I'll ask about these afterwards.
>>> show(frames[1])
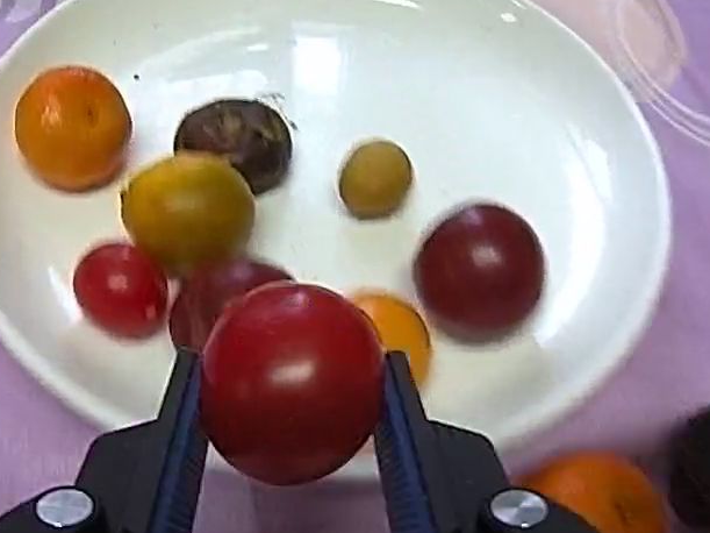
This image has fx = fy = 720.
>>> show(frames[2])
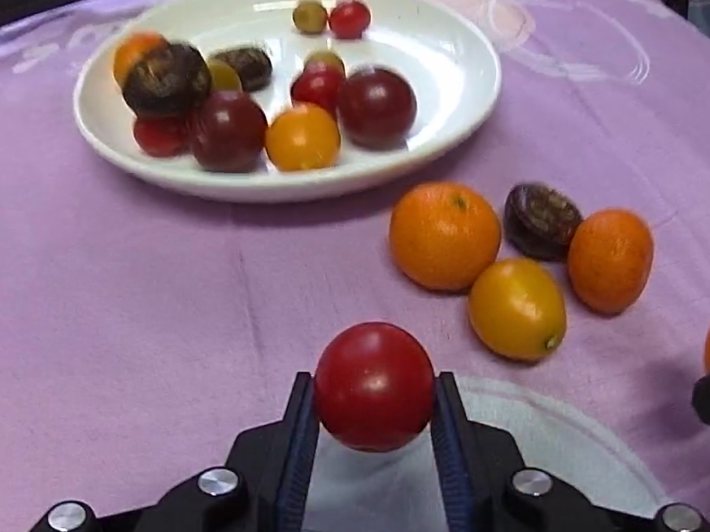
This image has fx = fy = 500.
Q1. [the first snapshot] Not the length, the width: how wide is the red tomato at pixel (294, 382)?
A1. 2.8 centimetres

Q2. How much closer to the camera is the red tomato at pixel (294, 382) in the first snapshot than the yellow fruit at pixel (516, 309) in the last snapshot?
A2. 7.0 centimetres

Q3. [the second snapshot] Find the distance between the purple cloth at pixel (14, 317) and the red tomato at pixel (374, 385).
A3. 18.2 centimetres

